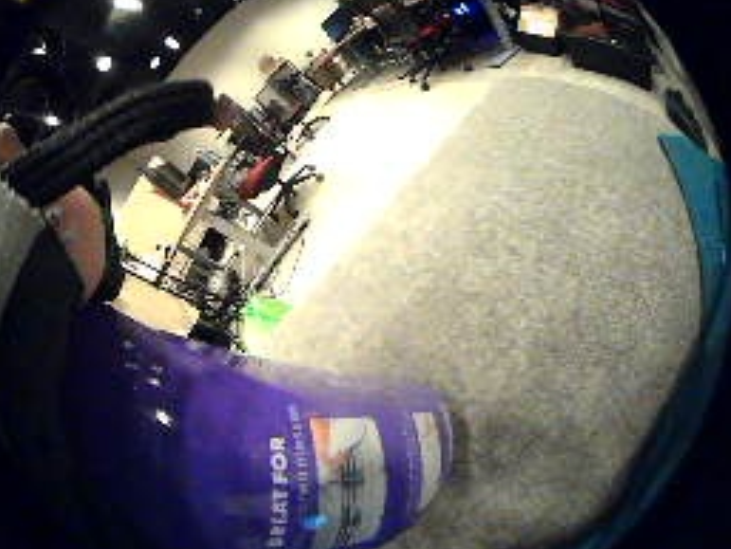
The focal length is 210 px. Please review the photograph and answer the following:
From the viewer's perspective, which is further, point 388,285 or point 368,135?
point 368,135

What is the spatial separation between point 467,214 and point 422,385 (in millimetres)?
104

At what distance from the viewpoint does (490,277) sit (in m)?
0.10

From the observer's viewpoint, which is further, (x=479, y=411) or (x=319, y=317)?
(x=319, y=317)

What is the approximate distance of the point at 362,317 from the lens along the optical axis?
14.6cm

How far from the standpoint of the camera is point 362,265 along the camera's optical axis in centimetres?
16.8

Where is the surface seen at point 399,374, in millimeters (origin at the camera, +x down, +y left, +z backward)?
(55, -19, -113)

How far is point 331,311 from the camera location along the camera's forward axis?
0.17 meters

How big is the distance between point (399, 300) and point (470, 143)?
14.0 centimetres

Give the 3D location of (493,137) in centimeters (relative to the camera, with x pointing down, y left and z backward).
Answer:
(-10.6, -10.4, -13.6)

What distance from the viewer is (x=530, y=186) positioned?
0.10 meters

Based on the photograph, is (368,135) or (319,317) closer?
(319,317)

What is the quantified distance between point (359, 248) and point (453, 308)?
0.310ft

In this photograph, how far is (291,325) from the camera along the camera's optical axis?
19.1 cm

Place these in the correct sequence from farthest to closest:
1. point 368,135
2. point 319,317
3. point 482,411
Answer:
1. point 368,135
2. point 319,317
3. point 482,411

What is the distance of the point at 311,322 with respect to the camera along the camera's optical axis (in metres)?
0.18

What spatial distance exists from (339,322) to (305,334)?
3.8 cm

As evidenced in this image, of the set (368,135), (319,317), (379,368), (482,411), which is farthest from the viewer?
(368,135)

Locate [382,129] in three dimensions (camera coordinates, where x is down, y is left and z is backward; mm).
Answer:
(-1224, -167, -1587)

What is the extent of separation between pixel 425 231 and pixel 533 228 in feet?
0.23

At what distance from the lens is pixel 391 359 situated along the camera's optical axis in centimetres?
12.0

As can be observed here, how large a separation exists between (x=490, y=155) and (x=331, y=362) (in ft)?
0.63

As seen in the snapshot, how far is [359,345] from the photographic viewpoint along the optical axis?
5.39 inches
